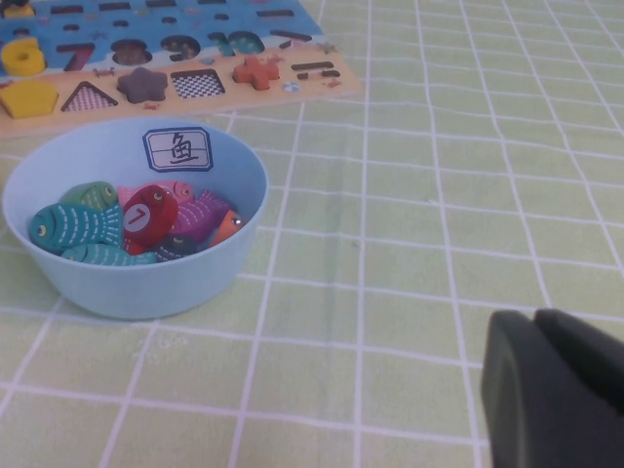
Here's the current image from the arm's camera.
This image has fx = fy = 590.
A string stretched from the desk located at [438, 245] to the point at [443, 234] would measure 11 millimetres.
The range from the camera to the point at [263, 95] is 464 millimetres.
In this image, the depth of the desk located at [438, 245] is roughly 342 millimetres.
